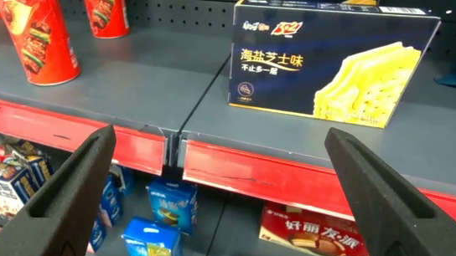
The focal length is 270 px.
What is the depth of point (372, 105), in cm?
27.1
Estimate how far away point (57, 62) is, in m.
0.347
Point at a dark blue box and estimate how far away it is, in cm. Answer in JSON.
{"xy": [330, 61], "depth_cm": 25.9}
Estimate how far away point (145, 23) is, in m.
0.563
